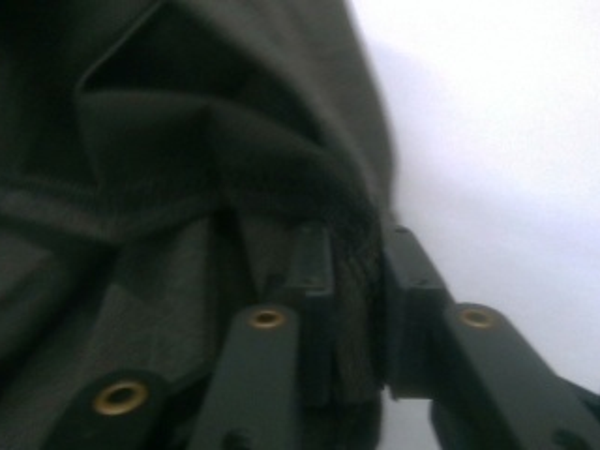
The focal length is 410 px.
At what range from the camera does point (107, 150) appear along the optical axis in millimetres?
157

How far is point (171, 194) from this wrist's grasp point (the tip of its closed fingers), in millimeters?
85

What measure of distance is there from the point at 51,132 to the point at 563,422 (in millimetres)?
199

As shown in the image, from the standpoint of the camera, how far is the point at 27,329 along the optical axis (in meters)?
0.15

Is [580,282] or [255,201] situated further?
[580,282]

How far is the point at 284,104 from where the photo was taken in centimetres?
14.4

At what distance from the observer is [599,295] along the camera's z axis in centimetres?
18.4

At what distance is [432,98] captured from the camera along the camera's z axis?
25.5 cm

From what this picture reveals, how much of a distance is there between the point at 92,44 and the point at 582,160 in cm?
25.4

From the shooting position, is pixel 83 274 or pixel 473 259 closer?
pixel 83 274

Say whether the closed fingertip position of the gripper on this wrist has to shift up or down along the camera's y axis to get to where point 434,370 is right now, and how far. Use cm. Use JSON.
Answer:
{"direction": "down", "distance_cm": 2.0}

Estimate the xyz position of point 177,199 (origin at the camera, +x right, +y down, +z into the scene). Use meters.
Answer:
(-0.049, -0.010, 0.166)

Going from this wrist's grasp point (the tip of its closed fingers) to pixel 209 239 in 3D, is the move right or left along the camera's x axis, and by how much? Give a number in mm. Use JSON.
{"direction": "left", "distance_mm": 49}

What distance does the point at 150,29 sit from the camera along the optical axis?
0.16 m

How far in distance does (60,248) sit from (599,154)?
0.28m

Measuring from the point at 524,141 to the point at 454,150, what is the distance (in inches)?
1.64

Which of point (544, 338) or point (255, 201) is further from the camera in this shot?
point (544, 338)

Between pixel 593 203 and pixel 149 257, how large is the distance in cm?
22.1

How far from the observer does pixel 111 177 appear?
163mm

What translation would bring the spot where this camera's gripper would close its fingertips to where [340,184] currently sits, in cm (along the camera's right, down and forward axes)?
(-0.1, -1.8, 0.3)

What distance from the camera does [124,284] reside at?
0.518 feet

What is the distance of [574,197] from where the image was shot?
212mm

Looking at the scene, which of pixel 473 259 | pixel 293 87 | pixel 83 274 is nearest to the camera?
pixel 293 87

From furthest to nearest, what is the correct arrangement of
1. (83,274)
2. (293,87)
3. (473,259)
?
(473,259)
(83,274)
(293,87)

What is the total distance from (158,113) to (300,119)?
0.186 ft

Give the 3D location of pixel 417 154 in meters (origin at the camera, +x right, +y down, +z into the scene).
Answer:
(0.068, -0.041, 0.234)

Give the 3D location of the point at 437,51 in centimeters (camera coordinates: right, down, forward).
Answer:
(9.5, -12.0, 27.8)
